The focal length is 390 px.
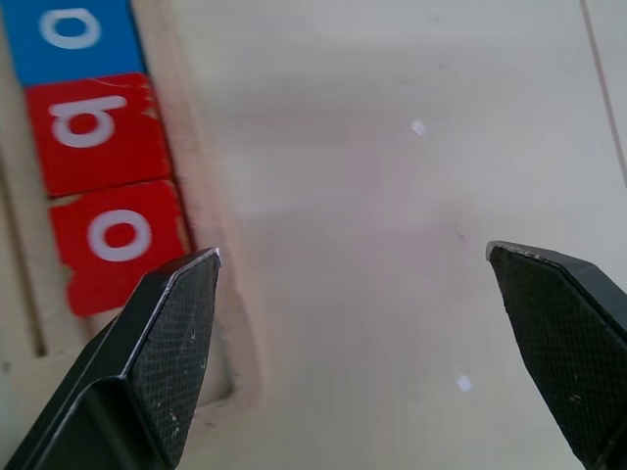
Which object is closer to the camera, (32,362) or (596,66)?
(32,362)

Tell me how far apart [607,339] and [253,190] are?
0.301 ft

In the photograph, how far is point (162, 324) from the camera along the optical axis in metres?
0.066

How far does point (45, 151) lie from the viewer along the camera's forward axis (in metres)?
0.099

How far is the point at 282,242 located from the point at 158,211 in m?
0.037

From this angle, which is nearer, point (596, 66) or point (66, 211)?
point (66, 211)

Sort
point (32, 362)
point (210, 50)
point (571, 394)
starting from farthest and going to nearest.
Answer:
point (210, 50) > point (32, 362) > point (571, 394)

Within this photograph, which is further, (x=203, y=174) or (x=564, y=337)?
(x=203, y=174)

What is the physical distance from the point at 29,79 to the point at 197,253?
0.064m

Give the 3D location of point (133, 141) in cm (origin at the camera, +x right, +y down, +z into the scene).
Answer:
(-4.8, -2.6, 10.6)

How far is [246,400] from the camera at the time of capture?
10.5cm

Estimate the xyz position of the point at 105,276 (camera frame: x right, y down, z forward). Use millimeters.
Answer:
(-53, 11, 99)

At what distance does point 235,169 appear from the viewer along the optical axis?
0.385 ft

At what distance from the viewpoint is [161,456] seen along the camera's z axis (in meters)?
0.064

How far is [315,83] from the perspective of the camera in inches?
5.18

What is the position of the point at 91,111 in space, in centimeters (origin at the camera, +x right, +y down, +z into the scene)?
(-5.9, -3.4, 10.3)

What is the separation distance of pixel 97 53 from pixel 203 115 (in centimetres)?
3.2

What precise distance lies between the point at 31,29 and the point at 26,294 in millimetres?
71

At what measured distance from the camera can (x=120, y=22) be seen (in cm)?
11.1

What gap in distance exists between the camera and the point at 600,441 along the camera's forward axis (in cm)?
6.3

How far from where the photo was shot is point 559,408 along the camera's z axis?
7.3 centimetres

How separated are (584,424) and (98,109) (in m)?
0.131

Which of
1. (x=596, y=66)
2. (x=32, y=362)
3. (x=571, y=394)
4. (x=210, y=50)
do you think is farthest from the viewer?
(x=596, y=66)
